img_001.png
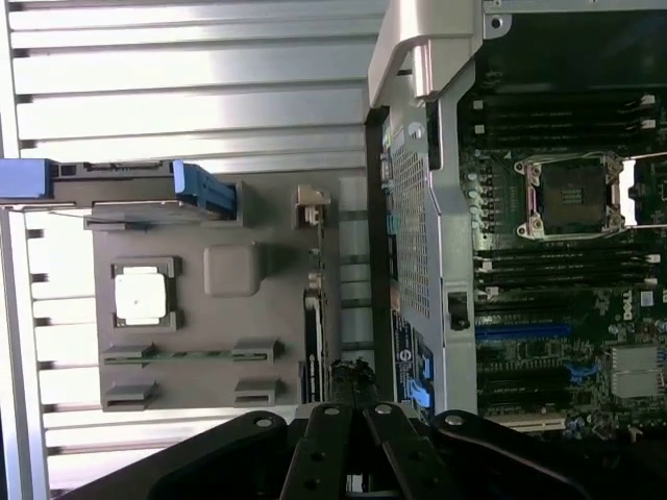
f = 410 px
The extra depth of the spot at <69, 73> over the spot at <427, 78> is 156 millimetres.
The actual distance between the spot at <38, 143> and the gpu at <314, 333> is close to 307 millimetres.
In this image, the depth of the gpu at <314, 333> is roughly 295 millimetres.
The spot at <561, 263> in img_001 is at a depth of 359 millimetres.
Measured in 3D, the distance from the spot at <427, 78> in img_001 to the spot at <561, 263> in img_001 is 235 millimetres.
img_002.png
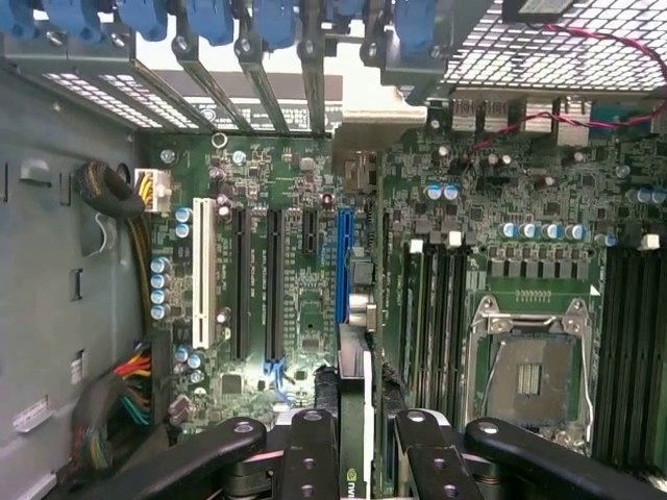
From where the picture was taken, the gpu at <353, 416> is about 127 millimetres away.
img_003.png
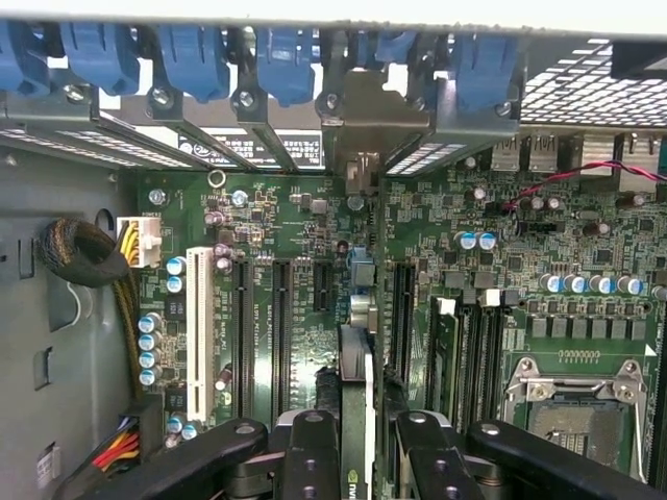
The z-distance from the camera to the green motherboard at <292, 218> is 207 millimetres.
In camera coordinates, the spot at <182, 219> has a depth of 206 millimetres.
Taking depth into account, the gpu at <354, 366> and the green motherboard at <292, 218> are 92 millimetres apart.
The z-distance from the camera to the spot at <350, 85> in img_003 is 97 millimetres.
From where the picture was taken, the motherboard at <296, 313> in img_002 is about 247 millimetres away.
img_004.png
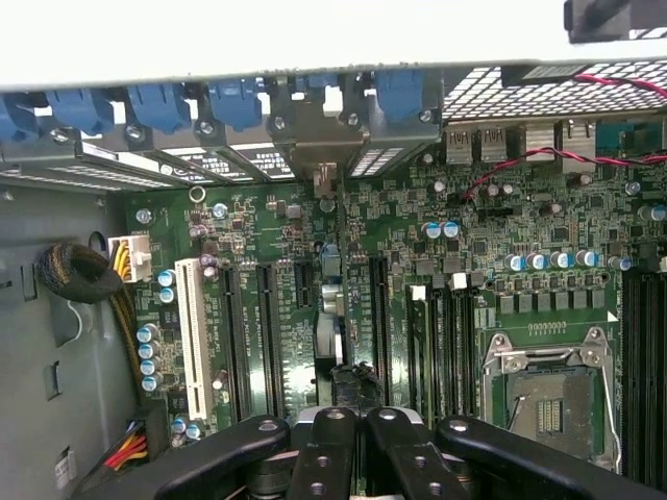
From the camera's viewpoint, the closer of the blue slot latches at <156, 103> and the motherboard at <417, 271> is the blue slot latches.
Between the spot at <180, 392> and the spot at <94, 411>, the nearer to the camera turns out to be the spot at <94, 411>.
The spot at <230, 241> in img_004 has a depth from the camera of 224 millimetres.
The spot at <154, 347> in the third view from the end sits 225 millimetres from the camera.
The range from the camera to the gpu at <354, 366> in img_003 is 140 millimetres.
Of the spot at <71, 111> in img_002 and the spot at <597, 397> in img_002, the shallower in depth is the spot at <71, 111> in img_002.
